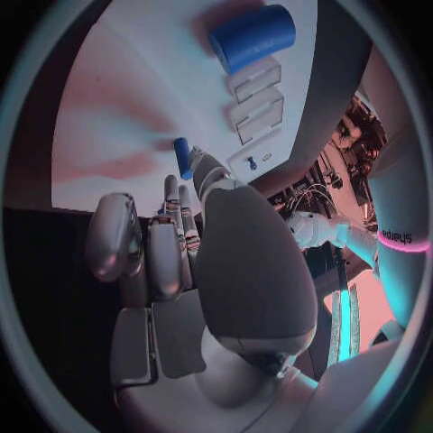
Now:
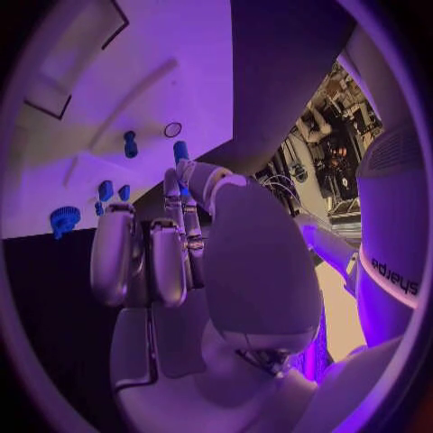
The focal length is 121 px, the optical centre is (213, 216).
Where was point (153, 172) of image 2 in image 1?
[243, 179]
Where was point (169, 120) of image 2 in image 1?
[267, 151]
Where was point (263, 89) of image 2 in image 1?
[309, 131]
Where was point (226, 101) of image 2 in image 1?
[292, 140]
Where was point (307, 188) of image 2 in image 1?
[342, 194]
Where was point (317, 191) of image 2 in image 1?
[353, 198]
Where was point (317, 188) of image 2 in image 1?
[353, 195]
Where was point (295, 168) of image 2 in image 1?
[329, 176]
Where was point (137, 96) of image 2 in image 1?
[262, 139]
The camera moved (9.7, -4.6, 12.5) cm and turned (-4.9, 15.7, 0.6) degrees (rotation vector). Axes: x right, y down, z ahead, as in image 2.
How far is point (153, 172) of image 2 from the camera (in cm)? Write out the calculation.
Same point in image 1: (243, 179)
Lens distortion: too large to triangulate
Depth by eye ≈ 19.1 cm
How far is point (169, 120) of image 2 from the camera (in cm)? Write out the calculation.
Same point in image 1: (267, 151)
Lens distortion: too large to triangulate
Depth by eye ≈ 11.2 cm
